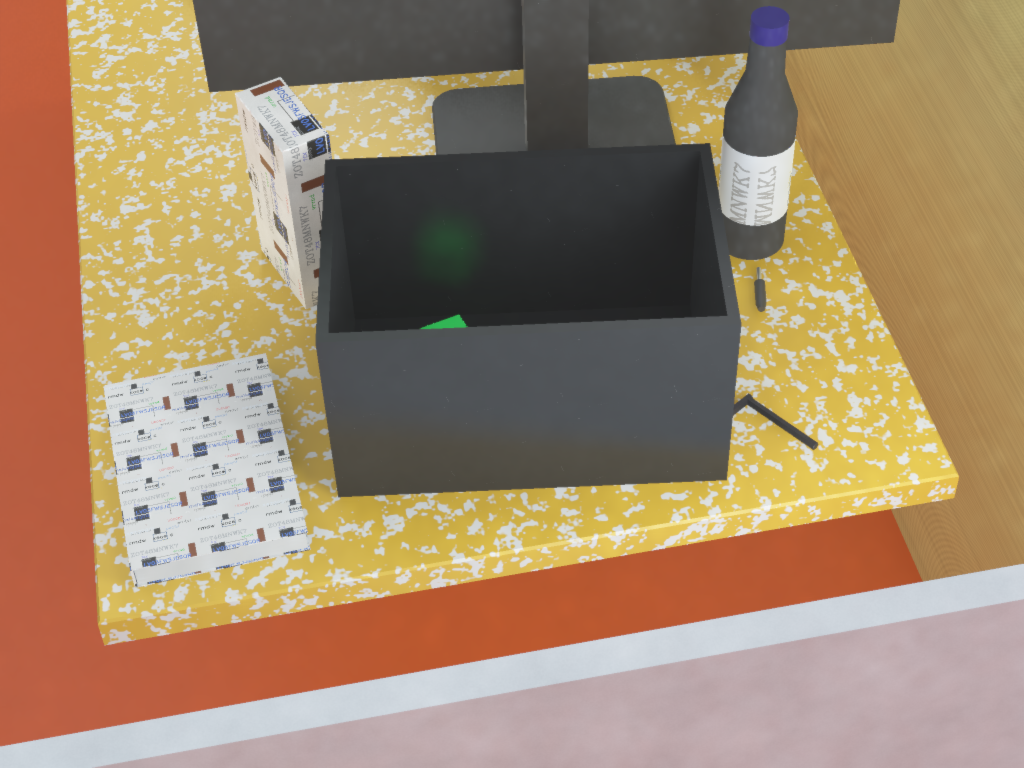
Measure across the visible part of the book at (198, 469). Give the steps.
Physical size ≈ 13.2 cm
Edges: (118, 486), (288, 450)
Apparent size = √((288 - 118)² + (486 - 450)²) = 174 px
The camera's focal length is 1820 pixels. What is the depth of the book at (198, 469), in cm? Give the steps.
Depth = focal length × physical size / apparent size = 1820 × 13.2 / 174 = 138.1 cm
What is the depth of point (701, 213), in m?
1.422
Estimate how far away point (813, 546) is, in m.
2.165
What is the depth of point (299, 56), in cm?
158.6
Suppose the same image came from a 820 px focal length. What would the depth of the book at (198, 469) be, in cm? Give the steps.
Depth = focal length × physical size / apparent size = 820 × 13.2 / 174 = 62.2 cm
